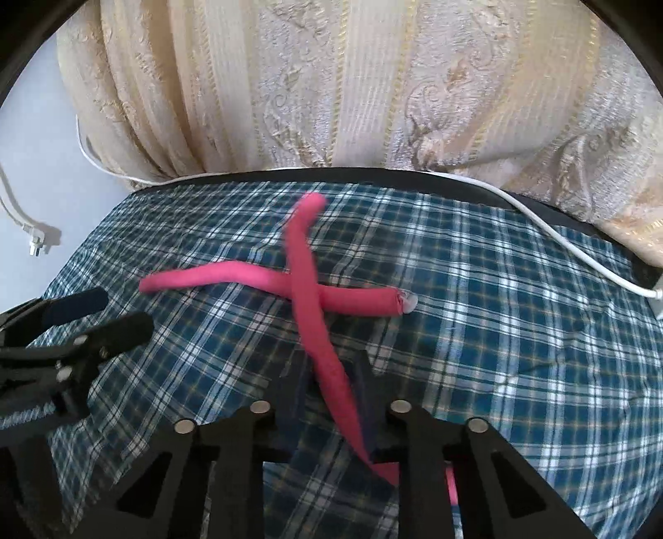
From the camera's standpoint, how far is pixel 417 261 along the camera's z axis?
0.567ft

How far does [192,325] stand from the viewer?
0.541 ft

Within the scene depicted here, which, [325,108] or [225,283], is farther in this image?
[325,108]

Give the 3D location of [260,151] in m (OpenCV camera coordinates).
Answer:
(-0.099, -0.190, 0.300)

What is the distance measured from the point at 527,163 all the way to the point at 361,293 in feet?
0.717

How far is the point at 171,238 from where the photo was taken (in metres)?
0.251

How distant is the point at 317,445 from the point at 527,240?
225mm

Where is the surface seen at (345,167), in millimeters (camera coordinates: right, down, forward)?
(15, -150, 283)

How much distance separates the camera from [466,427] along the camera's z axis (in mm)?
63

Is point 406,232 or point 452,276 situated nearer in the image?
point 452,276

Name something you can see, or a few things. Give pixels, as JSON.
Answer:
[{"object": "loose plug", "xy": [35, 245]}, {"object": "white cable", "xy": [539, 220]}]

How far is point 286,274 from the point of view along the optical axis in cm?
16.5

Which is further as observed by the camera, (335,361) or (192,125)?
(192,125)

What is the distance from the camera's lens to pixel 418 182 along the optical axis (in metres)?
0.242

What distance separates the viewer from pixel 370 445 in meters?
0.066

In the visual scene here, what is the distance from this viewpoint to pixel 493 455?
51 millimetres

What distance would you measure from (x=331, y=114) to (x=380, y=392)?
0.274m

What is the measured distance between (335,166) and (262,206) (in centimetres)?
10.8
